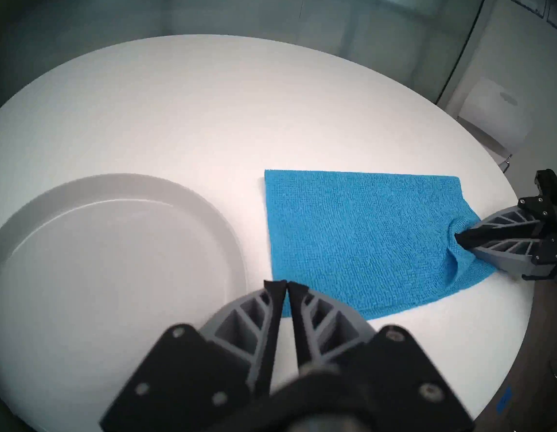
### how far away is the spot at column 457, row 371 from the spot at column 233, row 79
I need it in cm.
46.6 cm

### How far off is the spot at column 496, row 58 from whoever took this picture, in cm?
114.9 cm

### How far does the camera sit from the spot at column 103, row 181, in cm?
16.5 cm

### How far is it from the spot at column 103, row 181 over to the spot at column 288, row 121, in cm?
22.8 cm

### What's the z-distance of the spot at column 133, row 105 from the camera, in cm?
28.6 cm

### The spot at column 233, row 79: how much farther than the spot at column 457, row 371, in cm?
26.2 cm

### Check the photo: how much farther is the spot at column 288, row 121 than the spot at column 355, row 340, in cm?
24.1 cm

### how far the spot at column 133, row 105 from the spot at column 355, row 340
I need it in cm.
35.3 cm

